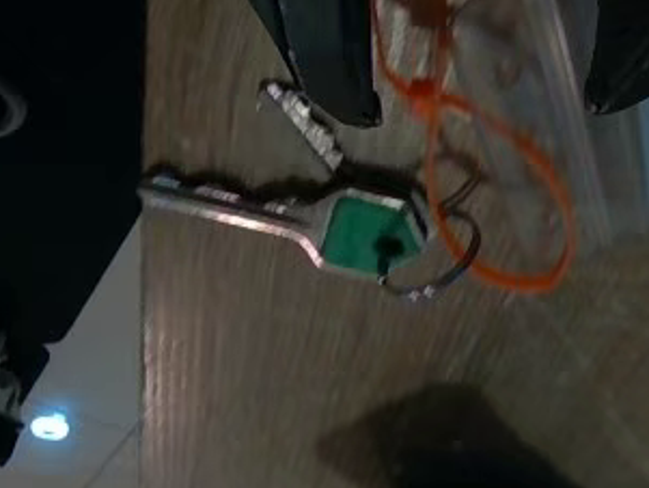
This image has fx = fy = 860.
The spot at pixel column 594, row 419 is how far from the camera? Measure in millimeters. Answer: I'd estimate 220 mm.
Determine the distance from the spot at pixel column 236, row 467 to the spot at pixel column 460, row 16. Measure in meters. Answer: Somewhere around 0.157 m.
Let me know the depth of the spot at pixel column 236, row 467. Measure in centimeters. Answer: Its depth is about 24.7 cm.
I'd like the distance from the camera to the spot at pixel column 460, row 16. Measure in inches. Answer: The depth is 5.3 in.
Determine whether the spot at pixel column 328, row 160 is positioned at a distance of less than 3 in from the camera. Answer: No
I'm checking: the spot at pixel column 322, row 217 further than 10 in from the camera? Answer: No
